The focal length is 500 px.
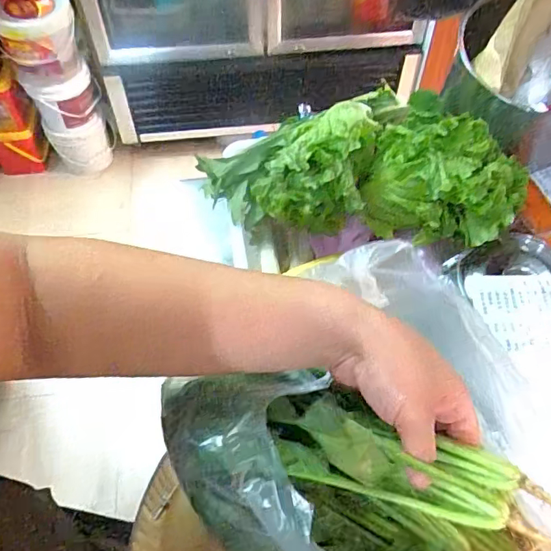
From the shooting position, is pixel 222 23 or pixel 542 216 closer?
pixel 542 216

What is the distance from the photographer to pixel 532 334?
0.54 m

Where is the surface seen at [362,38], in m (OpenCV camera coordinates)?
(0.281, -0.764, 1.624)

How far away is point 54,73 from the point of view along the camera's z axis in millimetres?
1561

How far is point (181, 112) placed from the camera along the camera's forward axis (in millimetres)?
1875

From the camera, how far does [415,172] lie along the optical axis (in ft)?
1.95

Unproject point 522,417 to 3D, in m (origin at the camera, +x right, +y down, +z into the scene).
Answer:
(0.252, 0.145, 0.516)

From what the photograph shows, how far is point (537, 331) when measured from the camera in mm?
541

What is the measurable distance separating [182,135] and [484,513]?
1.81 m

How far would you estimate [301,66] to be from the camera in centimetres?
170.6

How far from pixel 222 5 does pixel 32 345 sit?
5.537 ft

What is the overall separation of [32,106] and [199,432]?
1.66 m

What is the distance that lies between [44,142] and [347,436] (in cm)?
184.2

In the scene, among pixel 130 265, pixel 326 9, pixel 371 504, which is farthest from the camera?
pixel 326 9

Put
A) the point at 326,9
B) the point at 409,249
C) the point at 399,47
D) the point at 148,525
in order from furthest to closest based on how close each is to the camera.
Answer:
the point at 326,9, the point at 399,47, the point at 148,525, the point at 409,249

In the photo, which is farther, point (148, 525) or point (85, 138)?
point (85, 138)

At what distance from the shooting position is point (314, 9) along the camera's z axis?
2.10 m

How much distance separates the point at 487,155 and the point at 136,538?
55.0 cm

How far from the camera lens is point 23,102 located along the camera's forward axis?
5.436 ft

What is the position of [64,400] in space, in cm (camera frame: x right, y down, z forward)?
(-63.5, 37.6, 151.6)

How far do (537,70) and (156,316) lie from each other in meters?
0.50

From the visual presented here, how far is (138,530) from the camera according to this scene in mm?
504

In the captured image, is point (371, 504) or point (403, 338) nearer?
point (403, 338)
